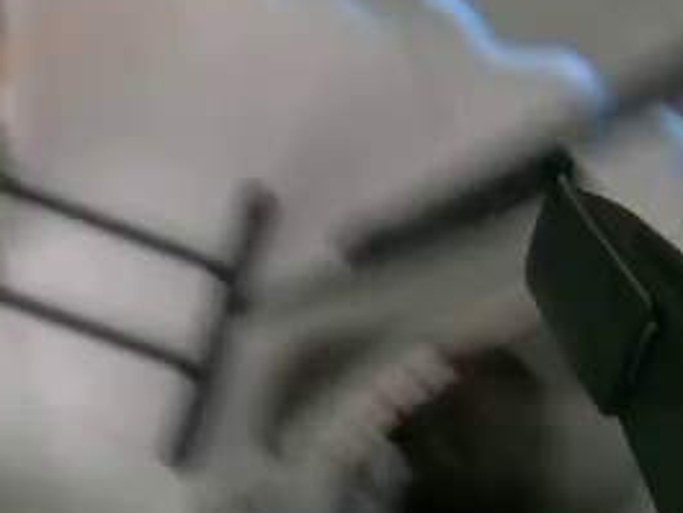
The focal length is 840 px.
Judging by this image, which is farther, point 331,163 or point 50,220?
point 331,163

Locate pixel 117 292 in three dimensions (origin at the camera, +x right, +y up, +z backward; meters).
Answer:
(-0.300, -0.049, -1.089)

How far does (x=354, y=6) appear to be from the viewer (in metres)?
1.31

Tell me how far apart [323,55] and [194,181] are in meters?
0.29

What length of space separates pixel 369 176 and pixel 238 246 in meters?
0.24

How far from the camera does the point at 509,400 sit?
1.17m

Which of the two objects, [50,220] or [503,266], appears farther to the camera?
[503,266]

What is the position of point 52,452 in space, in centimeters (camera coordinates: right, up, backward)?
(-37.0, -25.4, -103.1)

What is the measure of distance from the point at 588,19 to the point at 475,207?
2.760ft

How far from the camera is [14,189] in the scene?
1.05 meters

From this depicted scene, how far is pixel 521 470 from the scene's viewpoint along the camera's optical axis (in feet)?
3.81

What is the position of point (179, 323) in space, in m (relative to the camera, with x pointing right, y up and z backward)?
(-0.221, -0.091, -1.117)

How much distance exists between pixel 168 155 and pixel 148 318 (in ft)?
0.76

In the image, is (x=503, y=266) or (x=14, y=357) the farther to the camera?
(x=503, y=266)

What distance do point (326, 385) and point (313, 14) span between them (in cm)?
60.1

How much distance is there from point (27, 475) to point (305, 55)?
28.38 inches

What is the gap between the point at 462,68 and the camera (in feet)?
4.48

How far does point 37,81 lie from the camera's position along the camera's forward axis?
3.583 ft

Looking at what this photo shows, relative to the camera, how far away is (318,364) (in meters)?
1.05

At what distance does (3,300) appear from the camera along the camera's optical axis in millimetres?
1028

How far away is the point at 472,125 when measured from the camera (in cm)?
135.7
